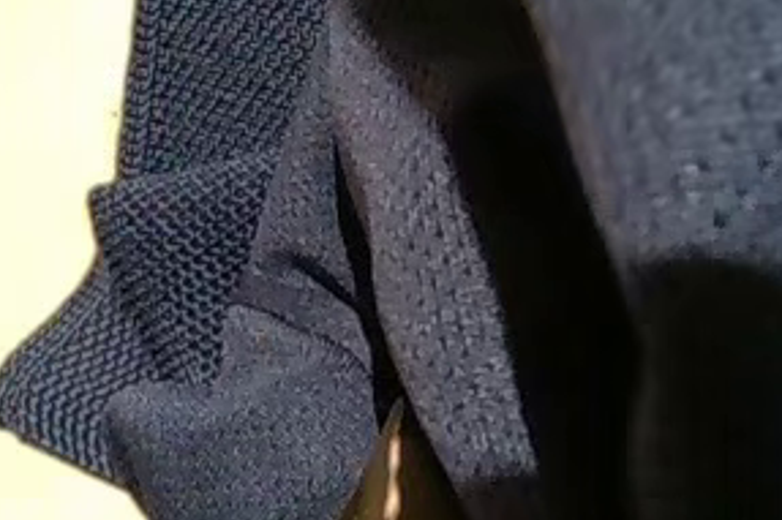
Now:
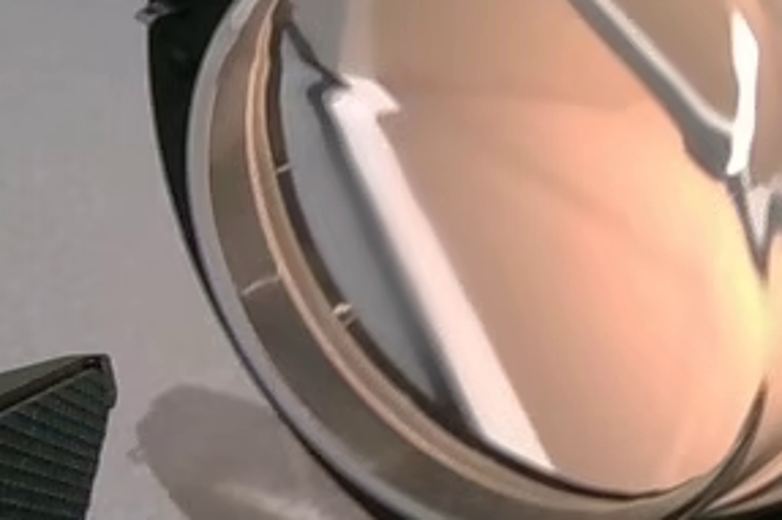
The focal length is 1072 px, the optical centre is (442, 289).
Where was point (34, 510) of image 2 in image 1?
on the gripper
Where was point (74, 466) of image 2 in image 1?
on the gripper
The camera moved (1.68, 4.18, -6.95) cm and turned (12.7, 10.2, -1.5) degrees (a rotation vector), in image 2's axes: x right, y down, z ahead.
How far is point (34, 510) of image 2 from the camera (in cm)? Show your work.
Match in image 1: it moves with the camera, so can't triangulate
Depth ≈ 9.4 cm
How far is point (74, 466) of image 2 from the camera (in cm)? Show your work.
Match in image 1: it moves with the camera, so can't triangulate
Depth ≈ 10.3 cm
